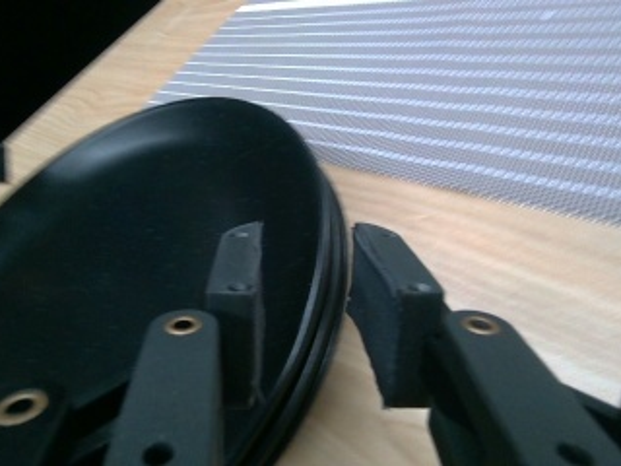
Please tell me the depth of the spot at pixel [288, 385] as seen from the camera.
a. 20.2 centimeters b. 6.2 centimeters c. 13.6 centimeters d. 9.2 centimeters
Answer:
d
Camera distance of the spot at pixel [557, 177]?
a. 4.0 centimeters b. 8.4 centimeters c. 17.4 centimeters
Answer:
c
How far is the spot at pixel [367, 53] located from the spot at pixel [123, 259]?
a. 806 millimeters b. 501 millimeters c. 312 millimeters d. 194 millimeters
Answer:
d
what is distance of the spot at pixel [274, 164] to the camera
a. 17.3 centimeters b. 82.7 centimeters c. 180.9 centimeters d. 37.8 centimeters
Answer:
a
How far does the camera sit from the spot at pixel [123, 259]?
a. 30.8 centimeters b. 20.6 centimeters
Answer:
b
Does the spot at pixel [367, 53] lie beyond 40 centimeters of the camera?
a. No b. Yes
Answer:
a
